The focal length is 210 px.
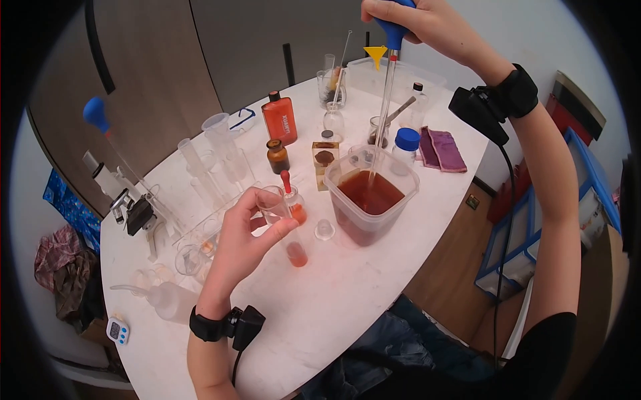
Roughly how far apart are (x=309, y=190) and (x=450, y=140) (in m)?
0.436

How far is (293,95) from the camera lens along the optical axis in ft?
2.617

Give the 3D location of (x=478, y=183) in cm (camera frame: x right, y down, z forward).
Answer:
(129.8, -18.1, 134.2)

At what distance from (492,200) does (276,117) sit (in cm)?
168.5

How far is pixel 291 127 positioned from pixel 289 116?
1.39 inches

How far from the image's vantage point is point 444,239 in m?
1.254

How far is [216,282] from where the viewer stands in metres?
0.183

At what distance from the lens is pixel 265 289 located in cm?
32.1

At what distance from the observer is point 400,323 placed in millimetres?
420

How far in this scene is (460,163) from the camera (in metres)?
0.444

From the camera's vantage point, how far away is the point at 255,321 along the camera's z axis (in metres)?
0.208

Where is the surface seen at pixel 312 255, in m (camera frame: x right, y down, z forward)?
(-0.018, 0.087, 0.349)

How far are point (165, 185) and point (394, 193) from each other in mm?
634

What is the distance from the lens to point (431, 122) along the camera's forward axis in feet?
2.109

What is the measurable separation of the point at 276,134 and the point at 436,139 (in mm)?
441

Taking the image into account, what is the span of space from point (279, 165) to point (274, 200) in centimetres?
27.4

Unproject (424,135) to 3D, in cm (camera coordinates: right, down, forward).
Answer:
(29.5, -20.3, 52.1)

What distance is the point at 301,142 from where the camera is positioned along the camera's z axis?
53.1 centimetres
